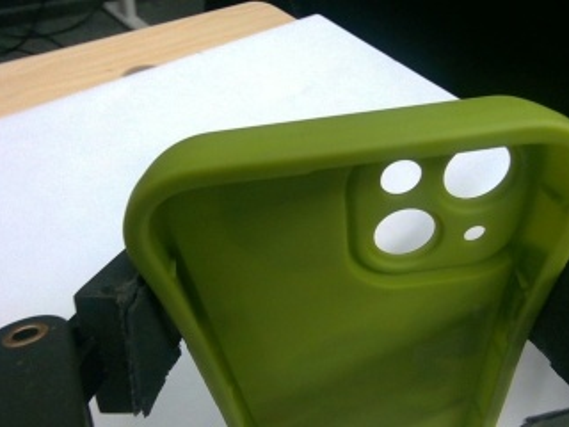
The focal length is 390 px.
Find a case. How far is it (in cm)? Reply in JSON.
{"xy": [340, 312], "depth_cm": 8.4}
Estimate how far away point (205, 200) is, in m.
0.066
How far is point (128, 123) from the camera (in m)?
0.306
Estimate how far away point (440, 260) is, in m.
0.081
